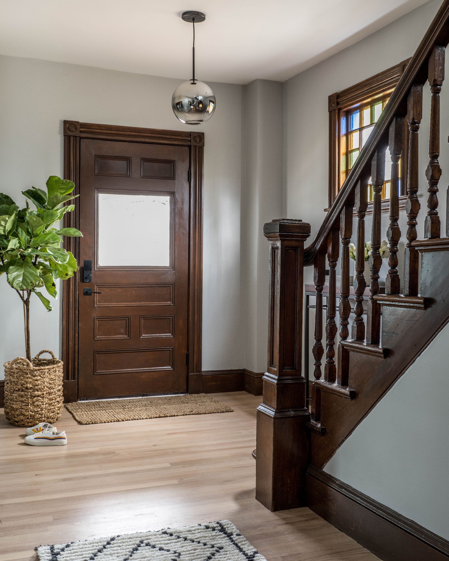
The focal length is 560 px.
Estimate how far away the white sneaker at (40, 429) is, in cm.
365.6
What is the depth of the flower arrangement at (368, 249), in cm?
331.8
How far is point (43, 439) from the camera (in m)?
3.525
